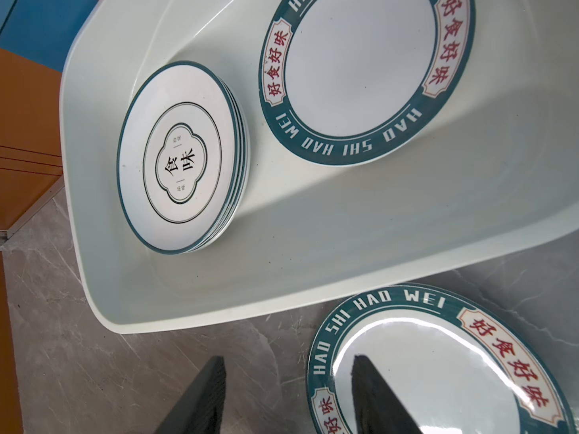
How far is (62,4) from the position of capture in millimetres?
285

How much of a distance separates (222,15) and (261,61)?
9.4cm

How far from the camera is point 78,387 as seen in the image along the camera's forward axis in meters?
0.481

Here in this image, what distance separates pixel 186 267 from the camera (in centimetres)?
34.3

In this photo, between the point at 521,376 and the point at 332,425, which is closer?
the point at 521,376

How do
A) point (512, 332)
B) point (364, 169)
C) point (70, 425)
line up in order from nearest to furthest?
point (512, 332) → point (364, 169) → point (70, 425)

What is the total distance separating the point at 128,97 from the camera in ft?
1.229

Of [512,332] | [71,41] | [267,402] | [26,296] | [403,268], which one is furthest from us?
[26,296]

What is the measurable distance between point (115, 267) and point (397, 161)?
333 mm

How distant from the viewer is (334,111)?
0.798 feet

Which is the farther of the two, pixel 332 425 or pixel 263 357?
pixel 263 357

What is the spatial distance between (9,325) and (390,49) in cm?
94.5

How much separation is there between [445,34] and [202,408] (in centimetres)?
25.3

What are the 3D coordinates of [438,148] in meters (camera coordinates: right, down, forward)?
(0.116, -0.050, 0.209)

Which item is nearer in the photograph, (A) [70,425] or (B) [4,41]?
(B) [4,41]

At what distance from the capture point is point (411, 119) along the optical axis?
8.09 inches

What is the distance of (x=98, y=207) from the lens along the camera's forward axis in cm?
33.3

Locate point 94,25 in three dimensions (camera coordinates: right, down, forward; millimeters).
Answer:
(-216, -200, 296)

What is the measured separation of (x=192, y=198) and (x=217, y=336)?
158mm

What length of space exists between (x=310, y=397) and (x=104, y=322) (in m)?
0.220

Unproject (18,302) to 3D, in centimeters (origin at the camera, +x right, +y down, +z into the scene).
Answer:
(-62.7, 18.5, 61.5)

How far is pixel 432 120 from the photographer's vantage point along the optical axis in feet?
0.692

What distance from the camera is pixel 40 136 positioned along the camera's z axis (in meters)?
0.447
